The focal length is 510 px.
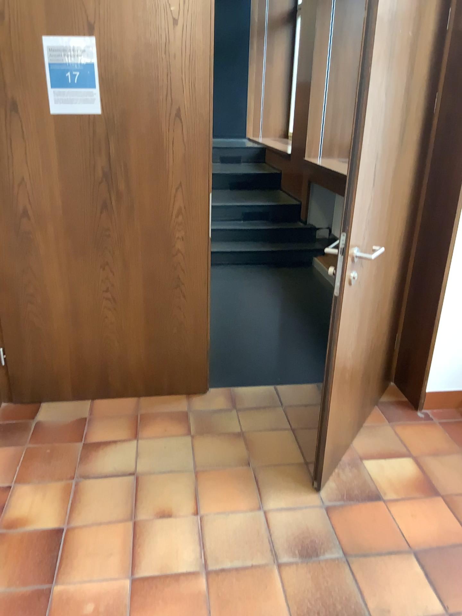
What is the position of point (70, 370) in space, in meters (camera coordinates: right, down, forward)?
(-0.83, 0.36, 2.66)

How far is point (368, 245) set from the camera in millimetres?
1959

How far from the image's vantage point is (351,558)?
5.91 ft

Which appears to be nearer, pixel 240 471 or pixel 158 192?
pixel 240 471

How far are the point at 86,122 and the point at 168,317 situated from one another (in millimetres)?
1001

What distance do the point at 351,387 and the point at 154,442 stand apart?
94 centimetres

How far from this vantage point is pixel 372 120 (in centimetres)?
175

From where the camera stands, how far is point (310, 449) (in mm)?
2355

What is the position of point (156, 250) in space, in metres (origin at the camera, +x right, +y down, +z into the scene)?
(-0.36, -0.25, 2.49)

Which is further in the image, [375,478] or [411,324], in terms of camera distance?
[411,324]

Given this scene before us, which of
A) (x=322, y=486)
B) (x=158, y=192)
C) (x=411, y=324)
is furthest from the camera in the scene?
(x=411, y=324)

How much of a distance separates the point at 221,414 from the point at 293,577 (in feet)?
3.33

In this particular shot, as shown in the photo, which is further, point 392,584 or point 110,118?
point 110,118

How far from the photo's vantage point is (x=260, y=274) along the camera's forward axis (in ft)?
15.1

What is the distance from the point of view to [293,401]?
9.07 ft

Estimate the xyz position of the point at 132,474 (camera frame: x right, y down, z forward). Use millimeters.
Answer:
(-414, 733, 2172)

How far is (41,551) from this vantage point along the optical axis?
70.4 inches

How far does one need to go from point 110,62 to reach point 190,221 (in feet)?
2.48

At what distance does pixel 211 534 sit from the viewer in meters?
1.88

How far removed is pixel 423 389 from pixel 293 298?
151 centimetres

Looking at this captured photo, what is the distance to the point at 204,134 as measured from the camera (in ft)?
7.63

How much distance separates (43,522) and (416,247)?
2105 millimetres

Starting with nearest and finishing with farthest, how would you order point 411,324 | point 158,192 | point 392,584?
point 392,584 < point 158,192 < point 411,324
